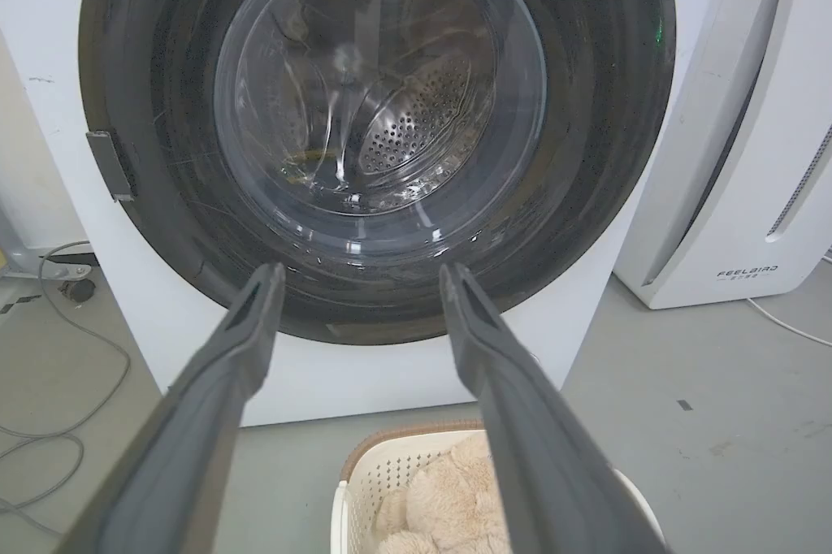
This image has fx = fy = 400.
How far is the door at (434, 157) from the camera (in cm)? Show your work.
True span ≈ 46.6 cm
Edges: (118, 157), (648, 157)
Apparent span = 648 - 118 = 530 px
Depth = focal length · true span / apparent span = 400 · 46.6 / 530 = 35.2 cm
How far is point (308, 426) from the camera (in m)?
0.638
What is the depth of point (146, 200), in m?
0.354
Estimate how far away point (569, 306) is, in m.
0.538
